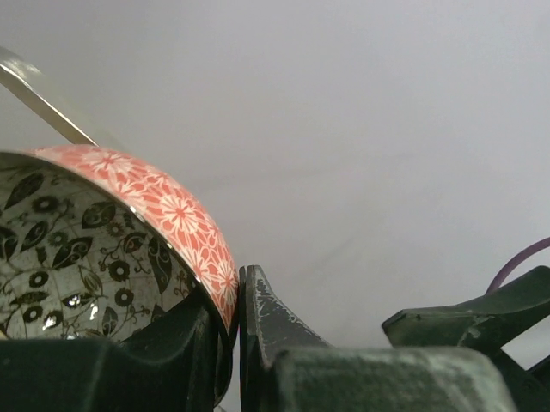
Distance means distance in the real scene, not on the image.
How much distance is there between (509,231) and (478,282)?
0.287 ft

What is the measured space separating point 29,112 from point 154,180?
553mm

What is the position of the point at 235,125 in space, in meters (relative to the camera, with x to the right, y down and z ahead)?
(-0.055, -0.111, 0.511)

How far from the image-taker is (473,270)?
542 mm

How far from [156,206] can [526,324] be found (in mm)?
198

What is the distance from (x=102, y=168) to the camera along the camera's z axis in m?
0.104

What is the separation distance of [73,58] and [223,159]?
250 mm

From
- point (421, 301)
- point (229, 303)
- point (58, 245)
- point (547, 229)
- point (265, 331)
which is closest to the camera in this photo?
point (265, 331)

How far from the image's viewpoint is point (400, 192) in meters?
0.517

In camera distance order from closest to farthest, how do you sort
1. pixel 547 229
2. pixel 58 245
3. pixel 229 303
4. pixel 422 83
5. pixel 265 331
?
pixel 265 331 < pixel 229 303 < pixel 58 245 < pixel 422 83 < pixel 547 229

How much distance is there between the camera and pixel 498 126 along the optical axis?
0.471m

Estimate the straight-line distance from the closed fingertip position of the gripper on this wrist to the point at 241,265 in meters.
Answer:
0.447

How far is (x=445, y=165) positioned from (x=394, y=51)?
16.0 centimetres

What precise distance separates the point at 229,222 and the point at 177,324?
0.480 meters

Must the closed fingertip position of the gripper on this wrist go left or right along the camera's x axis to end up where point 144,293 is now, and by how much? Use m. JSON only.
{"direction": "left", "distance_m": 0.046}

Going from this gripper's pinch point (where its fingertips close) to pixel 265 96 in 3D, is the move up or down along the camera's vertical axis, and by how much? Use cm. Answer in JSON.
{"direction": "up", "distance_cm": 17.2}

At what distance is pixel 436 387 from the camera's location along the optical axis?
0.032 m

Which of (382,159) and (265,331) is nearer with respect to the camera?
(265,331)

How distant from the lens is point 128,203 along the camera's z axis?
9.7cm

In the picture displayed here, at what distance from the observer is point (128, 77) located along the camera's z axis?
0.502m

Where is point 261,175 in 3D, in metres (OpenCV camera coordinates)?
(-0.020, -0.044, 0.533)

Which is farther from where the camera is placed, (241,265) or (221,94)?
(241,265)

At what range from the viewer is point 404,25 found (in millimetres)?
448

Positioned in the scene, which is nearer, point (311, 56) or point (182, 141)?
point (311, 56)

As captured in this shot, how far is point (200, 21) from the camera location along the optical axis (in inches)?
18.44

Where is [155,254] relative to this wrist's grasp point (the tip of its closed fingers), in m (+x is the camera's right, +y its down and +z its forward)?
(-0.038, -0.005, 0.015)

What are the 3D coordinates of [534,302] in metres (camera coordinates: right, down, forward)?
(0.135, 0.050, 0.197)
